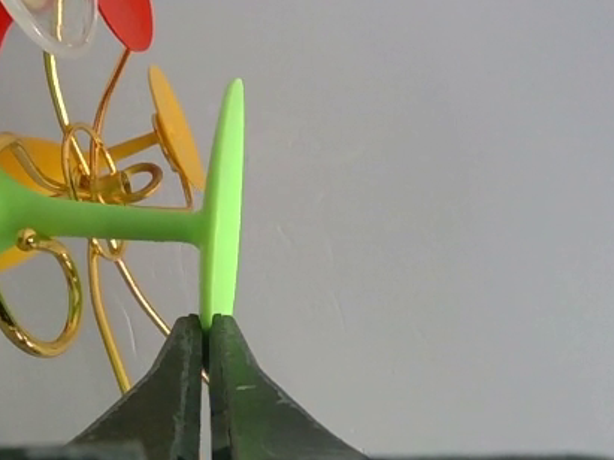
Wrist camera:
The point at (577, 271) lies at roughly 0.619 metres from the camera.
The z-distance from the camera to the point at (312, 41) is 0.623 metres.
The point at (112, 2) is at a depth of 0.253 metres.
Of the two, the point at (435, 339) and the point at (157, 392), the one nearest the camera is the point at (157, 392).
